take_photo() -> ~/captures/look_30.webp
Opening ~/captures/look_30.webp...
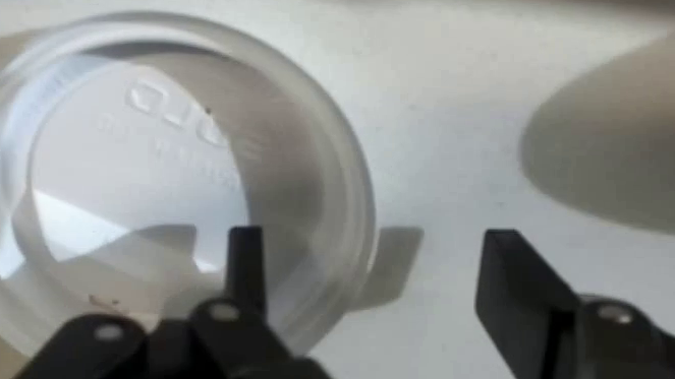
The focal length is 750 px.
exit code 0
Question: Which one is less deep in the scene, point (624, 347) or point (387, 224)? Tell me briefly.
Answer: Point (624, 347) is the nearer one.

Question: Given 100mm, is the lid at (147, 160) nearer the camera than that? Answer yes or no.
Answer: No.

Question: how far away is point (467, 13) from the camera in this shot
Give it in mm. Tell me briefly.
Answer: That's 160mm.

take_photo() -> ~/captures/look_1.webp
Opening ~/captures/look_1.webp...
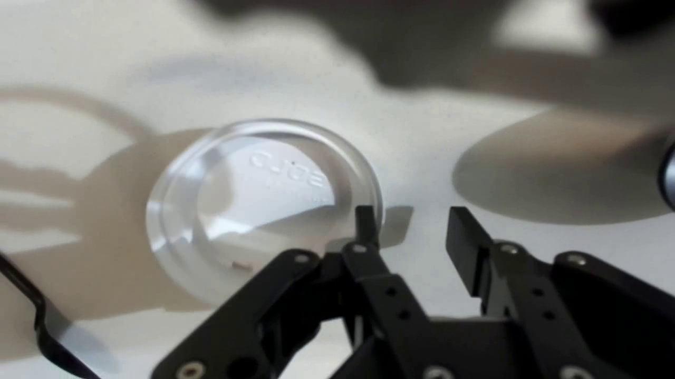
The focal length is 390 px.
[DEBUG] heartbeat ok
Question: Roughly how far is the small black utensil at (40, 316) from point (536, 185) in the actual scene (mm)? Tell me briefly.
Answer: About 257mm apart.

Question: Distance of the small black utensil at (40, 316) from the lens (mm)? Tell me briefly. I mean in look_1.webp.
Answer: That's 203mm.

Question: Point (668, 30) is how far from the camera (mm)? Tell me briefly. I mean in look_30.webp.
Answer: Approximately 166mm.

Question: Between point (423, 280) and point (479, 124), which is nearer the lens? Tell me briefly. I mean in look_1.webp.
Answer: Pretty sure it's point (479, 124).

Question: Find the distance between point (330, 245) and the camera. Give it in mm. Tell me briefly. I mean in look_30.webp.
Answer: About 176mm from the camera.

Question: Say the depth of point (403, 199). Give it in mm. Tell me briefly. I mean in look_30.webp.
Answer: About 178mm from the camera.

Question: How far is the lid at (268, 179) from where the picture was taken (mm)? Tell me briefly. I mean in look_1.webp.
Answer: 173mm.

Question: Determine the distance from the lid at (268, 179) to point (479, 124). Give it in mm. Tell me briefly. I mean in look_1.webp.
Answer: Best guess: 93mm.

